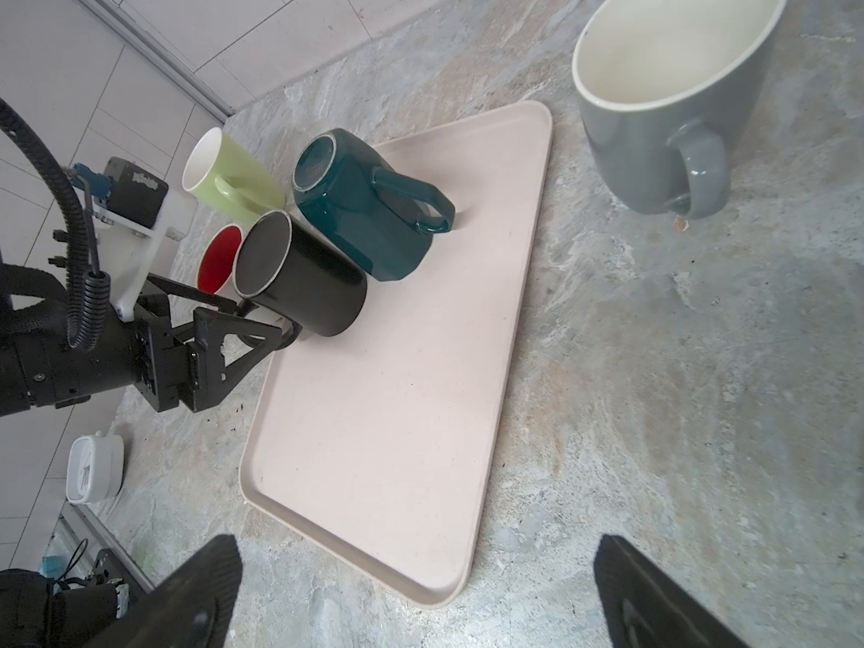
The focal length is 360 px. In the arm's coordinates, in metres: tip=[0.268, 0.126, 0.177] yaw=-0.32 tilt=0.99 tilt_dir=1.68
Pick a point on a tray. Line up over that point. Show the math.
Tray: pixel (391, 427)
Spot straight below the gripper: (561, 528)
Error right in the picture ≈ -0.130 m
Error up in the picture ≈ 0.069 m
Picture right, in the arm's axes = (cos(yaw), sin(yaw)) = (cos(-0.32), sin(-0.32)) = (0.949, -0.315)
Picture up, in the arm's axes = (-sin(yaw), cos(yaw)) = (0.315, 0.949)
Move = error right · picture right + error up · picture up = -0.130 · (0.949, -0.315) + 0.069 · (0.315, 0.949) = (-0.102, 0.106) m
Goal = tip + move = (0.268, 0.126) + (-0.102, 0.106) = (0.166, 0.232) m
Distance to move = √((-0.102)² + 0.106²) = 0.147 m
Already lined up (within 0.02 m)? 0.147 ≥ 0.02, so no
